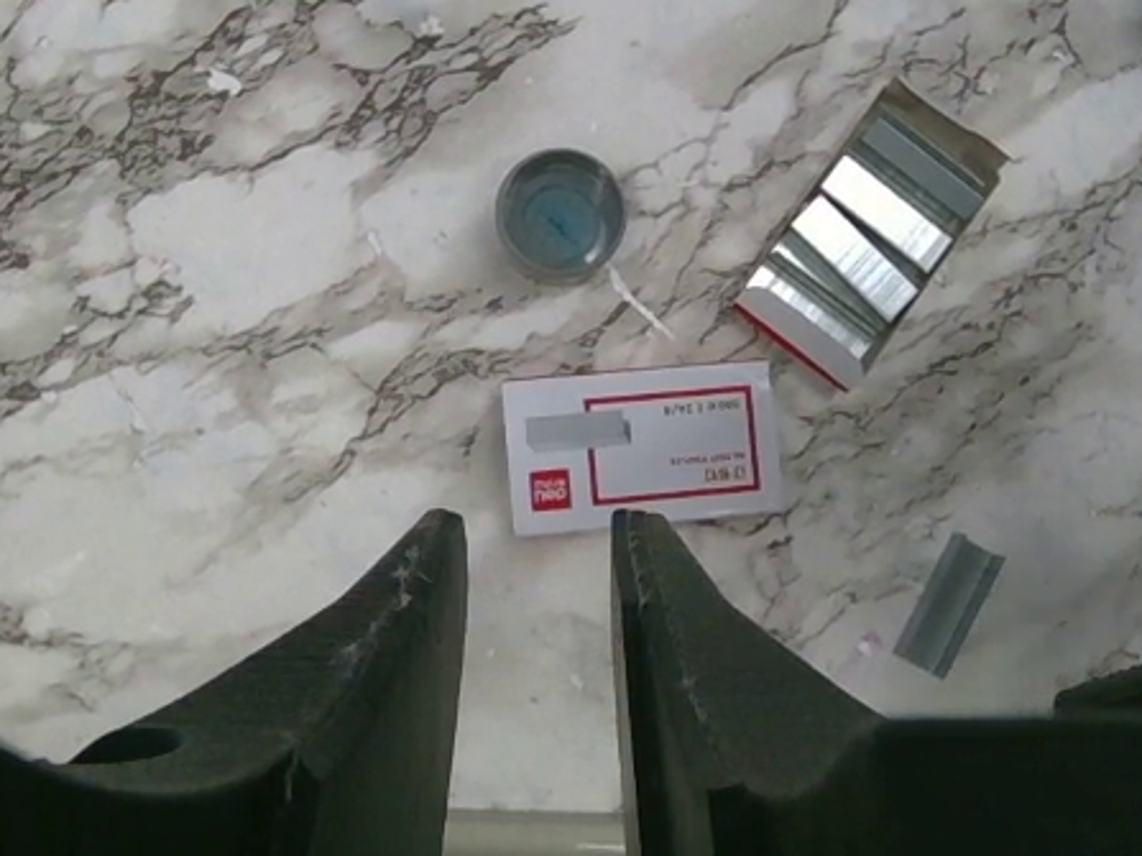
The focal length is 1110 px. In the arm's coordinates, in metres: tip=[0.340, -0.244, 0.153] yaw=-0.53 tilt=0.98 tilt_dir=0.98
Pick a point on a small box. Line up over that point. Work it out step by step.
Small box: at (629, 440)
Going straight down, the gripper lands at: (518, 526)
Offset right in the picture ≈ 0.028 m
Offset up in the picture ≈ 0.021 m
Picture right, in the arm's axes = (cos(yaw), sin(yaw)) = (cos(-0.53), sin(-0.53)) = (0.863, -0.506)
Picture up, in the arm's axes = (-sin(yaw), cos(yaw)) = (0.506, 0.863)
Move = offset right × picture right + offset up × picture up = 0.028 × (0.863, -0.506) + 0.021 × (0.506, 0.863) = (0.035, 0.004) m
New position = tip + move = (0.340, -0.244) + (0.035, 0.004) = (0.375, -0.240) m
Length of the move = √(0.035² + 0.004²) = 0.035 m
Lined up to begin with (within 0.02 m)? 0.035 ≥ 0.02, so no
